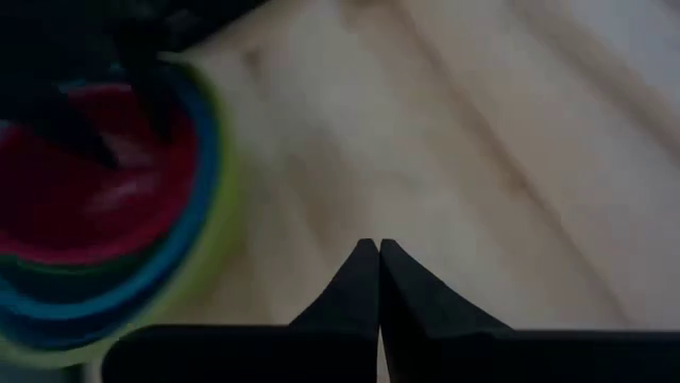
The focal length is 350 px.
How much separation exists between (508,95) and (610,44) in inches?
2.78

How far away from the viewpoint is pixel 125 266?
0.588ft

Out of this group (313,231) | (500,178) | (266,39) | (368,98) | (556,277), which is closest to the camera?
(556,277)

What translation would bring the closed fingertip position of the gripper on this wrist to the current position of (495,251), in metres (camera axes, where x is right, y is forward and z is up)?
(0.080, 0.094, -0.016)

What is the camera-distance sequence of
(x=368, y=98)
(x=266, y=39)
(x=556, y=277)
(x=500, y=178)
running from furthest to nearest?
1. (x=266, y=39)
2. (x=368, y=98)
3. (x=500, y=178)
4. (x=556, y=277)

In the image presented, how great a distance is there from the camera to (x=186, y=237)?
17.5 centimetres

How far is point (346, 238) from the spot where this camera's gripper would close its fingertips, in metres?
0.123

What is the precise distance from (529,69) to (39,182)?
314mm

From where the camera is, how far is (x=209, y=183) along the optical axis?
18.4 cm

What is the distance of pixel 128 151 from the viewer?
0.687 feet

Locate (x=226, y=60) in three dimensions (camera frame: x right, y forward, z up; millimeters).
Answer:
(-106, 314, 121)

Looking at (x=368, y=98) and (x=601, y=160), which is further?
(x=368, y=98)

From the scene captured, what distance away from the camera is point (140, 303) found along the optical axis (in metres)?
0.167

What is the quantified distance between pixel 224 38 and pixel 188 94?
0.485ft

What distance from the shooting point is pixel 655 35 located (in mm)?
216

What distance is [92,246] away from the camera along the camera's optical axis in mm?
185

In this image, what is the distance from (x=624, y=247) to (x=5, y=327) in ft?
1.075

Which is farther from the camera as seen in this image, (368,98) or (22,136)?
(368,98)

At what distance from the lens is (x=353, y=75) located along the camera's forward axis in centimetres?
27.1

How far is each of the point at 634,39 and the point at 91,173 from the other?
0.349 metres

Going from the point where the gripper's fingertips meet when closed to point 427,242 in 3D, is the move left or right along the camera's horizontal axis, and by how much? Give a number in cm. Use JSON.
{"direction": "right", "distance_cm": 4.3}

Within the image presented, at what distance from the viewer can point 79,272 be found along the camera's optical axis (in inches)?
7.14

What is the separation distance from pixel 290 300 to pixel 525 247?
0.149 meters

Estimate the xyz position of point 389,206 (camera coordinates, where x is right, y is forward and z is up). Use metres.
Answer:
(0.031, 0.230, -0.009)

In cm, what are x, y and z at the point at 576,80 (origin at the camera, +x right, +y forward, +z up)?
(15.1, 22.1, 7.3)

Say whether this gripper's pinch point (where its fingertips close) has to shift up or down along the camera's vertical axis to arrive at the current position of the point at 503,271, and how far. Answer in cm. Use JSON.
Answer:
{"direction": "down", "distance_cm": 2.7}

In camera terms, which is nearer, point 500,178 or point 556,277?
point 556,277
